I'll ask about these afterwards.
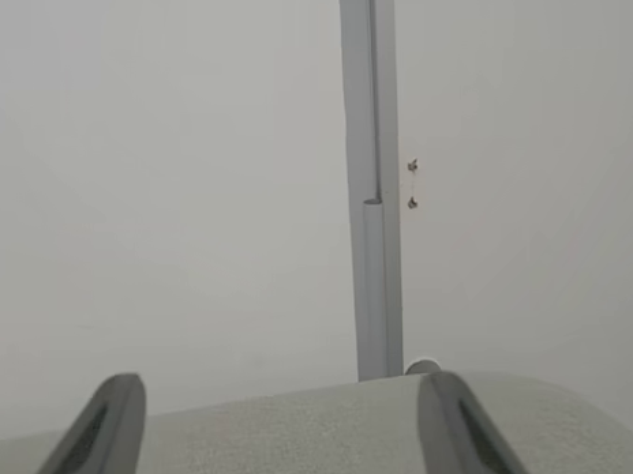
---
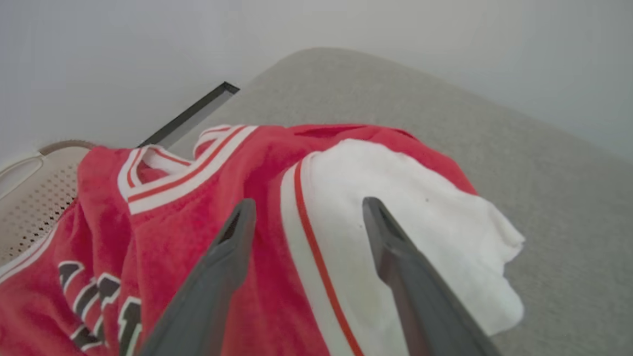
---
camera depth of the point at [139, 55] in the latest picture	51 cm
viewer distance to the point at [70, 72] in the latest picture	43 cm
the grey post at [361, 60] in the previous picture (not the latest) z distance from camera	64 cm
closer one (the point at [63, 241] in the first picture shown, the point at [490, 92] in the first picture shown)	the point at [63, 241] in the first picture shown
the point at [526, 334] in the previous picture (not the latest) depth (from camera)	82 cm
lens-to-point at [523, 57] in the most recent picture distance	34 cm
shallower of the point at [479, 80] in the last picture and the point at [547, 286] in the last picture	the point at [547, 286] in the last picture
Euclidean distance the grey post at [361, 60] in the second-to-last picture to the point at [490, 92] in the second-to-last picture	16 cm
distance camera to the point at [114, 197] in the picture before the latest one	60 cm
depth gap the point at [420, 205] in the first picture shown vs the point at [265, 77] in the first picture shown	13 cm
